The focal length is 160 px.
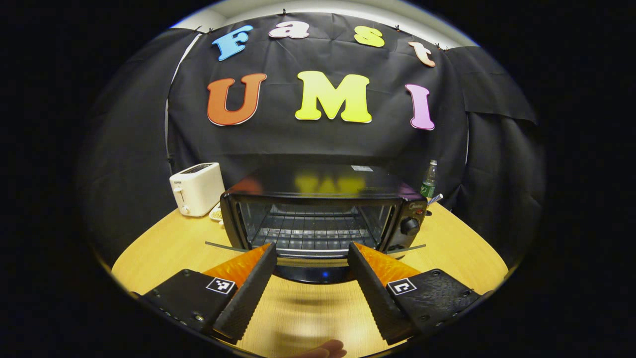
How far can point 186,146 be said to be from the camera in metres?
0.573

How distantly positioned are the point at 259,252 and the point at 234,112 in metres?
0.676

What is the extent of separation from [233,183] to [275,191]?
54.2 centimetres

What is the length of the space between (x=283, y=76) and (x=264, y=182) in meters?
0.610

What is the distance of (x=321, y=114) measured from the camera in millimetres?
592

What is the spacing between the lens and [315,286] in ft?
0.743

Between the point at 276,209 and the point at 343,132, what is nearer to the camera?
the point at 276,209

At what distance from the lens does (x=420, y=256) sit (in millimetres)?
277

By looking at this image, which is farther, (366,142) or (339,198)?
(366,142)

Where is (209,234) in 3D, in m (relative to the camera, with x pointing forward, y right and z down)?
(0.327, -0.279, 0.155)

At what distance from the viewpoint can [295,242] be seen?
27.9 cm

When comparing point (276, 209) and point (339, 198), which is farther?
point (276, 209)

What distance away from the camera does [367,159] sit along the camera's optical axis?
0.643 meters

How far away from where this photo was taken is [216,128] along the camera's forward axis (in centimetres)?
56.8

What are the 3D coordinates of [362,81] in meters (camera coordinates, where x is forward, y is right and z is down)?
(0.563, 0.210, -0.522)

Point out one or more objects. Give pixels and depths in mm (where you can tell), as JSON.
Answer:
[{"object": "bottle", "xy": [429, 179], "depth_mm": 467}, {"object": "wooden table", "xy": [164, 243]}, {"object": "white toaster", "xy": [197, 188], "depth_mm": 376}, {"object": "electric oven", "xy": [318, 219], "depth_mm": 370}]

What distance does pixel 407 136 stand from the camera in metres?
0.619

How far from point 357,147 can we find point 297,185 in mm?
475
